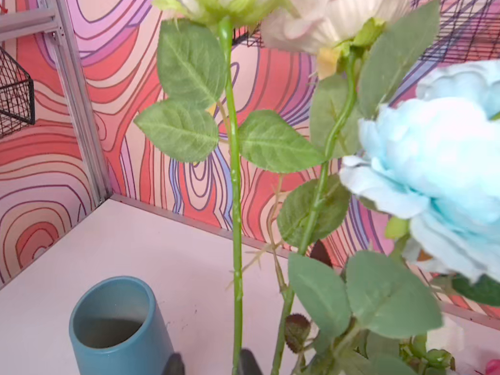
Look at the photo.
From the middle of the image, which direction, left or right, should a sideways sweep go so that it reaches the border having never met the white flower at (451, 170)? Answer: left
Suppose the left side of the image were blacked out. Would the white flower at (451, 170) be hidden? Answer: no
